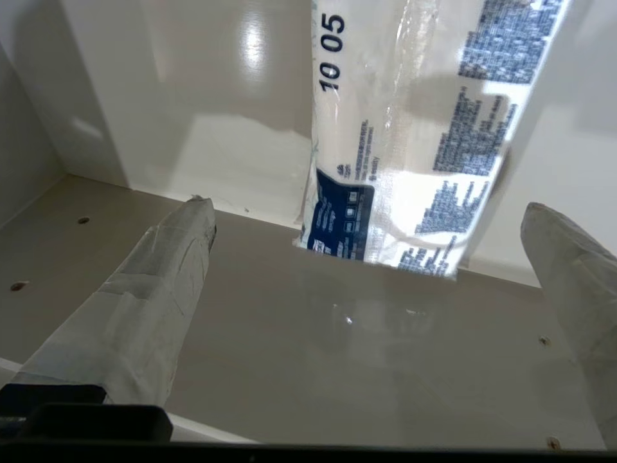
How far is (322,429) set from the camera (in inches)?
8.92

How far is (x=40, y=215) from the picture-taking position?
0.331 m

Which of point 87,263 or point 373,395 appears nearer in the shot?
point 373,395

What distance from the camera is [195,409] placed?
0.761ft

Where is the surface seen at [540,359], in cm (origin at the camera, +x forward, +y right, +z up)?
(25.9, 15.0, -8.3)

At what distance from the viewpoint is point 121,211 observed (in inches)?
13.25

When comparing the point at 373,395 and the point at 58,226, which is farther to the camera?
the point at 58,226

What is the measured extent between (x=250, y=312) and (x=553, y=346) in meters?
0.202

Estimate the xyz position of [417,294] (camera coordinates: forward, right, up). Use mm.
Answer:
(290, 77, -44)

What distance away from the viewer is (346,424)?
0.229 metres

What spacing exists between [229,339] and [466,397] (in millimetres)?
149

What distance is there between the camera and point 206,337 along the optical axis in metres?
0.266

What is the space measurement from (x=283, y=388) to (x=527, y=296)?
184 mm

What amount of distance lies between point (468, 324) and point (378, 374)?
0.245 feet

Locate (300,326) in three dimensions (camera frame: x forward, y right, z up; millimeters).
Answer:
(273, -5, -62)

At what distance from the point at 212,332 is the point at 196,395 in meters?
0.042

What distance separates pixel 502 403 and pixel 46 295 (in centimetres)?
29.8

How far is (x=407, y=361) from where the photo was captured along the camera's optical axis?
257 millimetres

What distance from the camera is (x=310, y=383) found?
24.6 centimetres

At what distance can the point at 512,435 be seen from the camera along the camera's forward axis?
226mm
